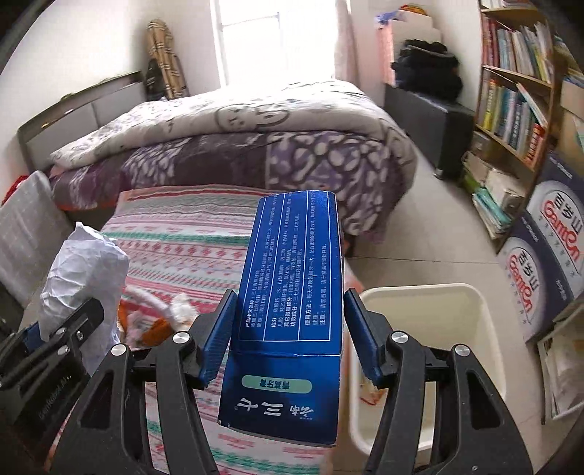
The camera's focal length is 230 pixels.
### So how far away from us is point column 141, row 167 in this picture? Report lengths in centimeters. No need to be exact.
It's roughly 56 centimeters from the lens.

### Who's farther from the camera here, point column 379, row 64 or point column 141, row 238?
Looks like point column 379, row 64.

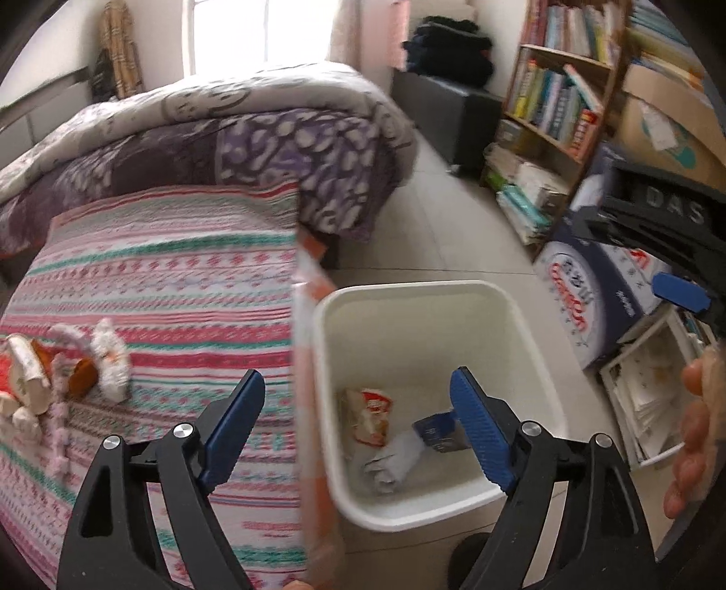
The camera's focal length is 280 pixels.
### So how far away from us is point column 568, row 350 in this picture? Report lengths in centimeters. No need to be exact.
It's roughly 57 centimeters from the lens.

### Who's farther from the camera here, point column 117, row 297 or point column 362, row 134?
Looks like point column 362, row 134.

